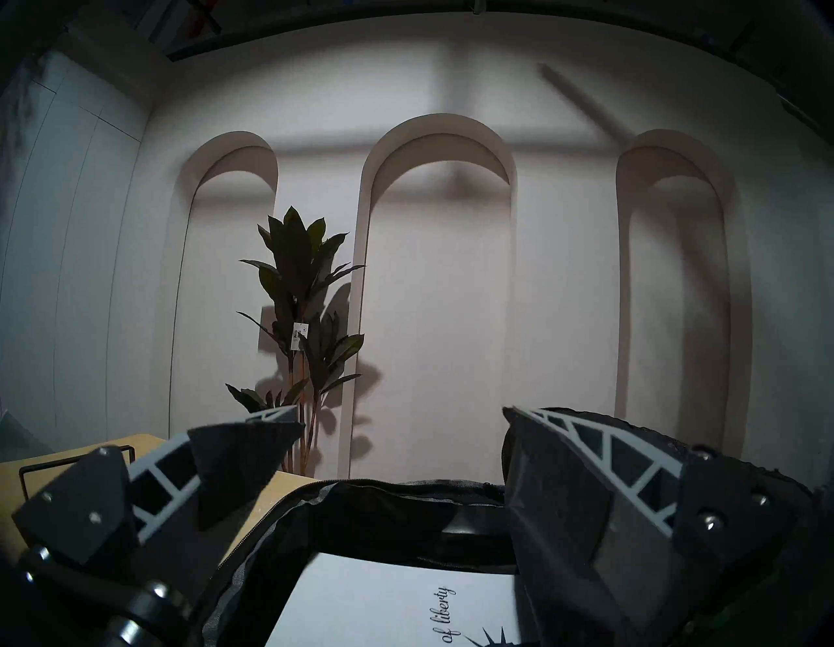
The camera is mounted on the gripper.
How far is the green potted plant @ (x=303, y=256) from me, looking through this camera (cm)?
135.3
